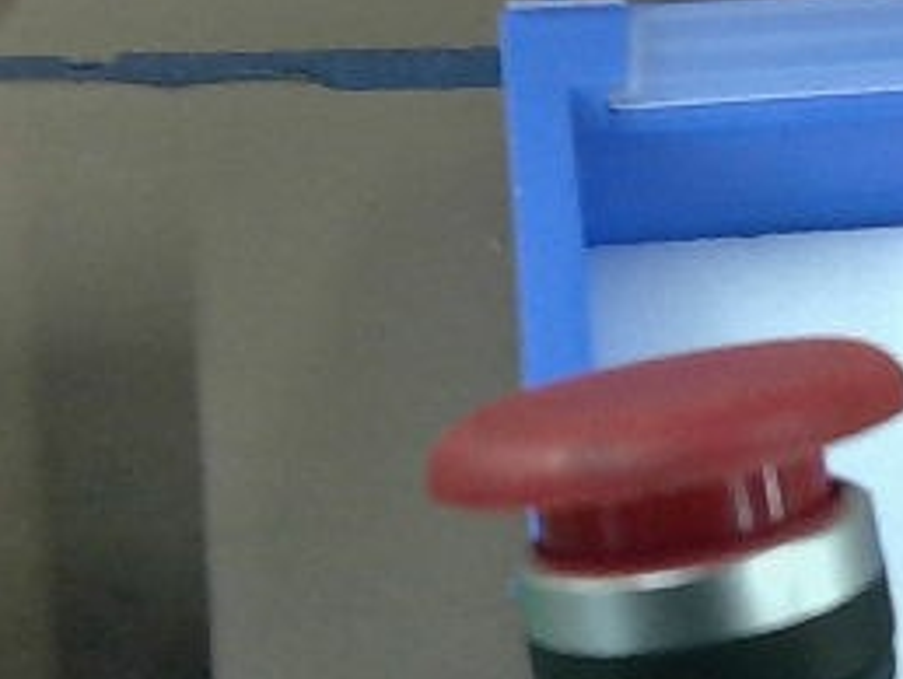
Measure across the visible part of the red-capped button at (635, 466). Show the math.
True size ~ 3.8 cm
Edge pixels: (454, 503), (893, 415)
Apparent size = sqrt((893 - 454)**2 + (503 - 415)**2) = 448 px
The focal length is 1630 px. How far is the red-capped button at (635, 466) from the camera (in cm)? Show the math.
Depth = focal length * true size / apparent size = 1630 * 3.8 / 448 = 13.8 cm
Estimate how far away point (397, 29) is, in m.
0.39
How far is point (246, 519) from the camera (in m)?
0.39
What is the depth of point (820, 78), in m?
0.34
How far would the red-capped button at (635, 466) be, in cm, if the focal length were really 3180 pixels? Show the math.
Depth = focal length * true size / apparent size = 3180 * 3.8 / 448 = 27.0 cm
